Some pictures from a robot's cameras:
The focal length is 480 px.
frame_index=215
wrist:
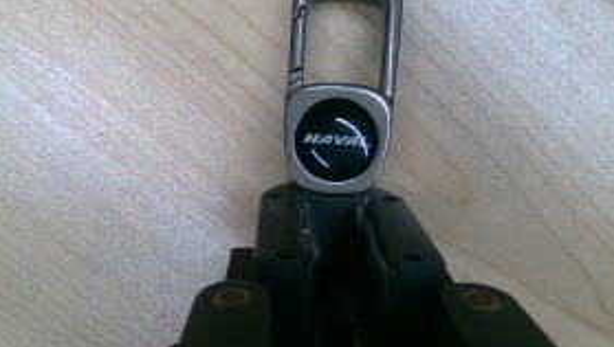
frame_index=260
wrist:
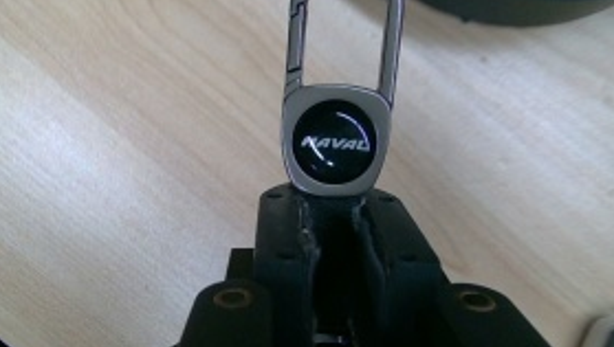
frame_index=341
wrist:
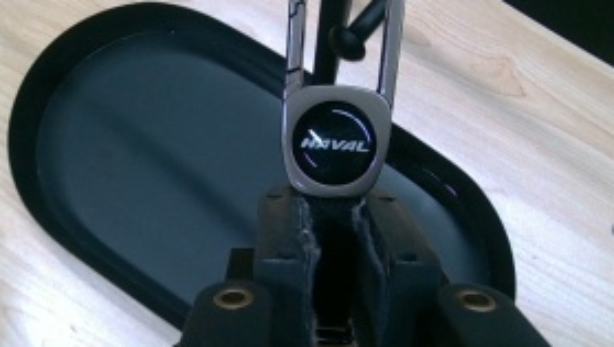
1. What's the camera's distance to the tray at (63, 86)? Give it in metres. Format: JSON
{"answer_m": 0.292}
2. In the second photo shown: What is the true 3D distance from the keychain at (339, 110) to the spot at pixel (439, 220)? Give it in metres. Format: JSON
{"answer_m": 0.112}
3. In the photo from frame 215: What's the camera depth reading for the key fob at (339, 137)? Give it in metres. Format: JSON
{"answer_m": 0.078}
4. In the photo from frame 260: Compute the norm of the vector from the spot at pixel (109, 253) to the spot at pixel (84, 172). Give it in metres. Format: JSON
{"answer_m": 0.032}
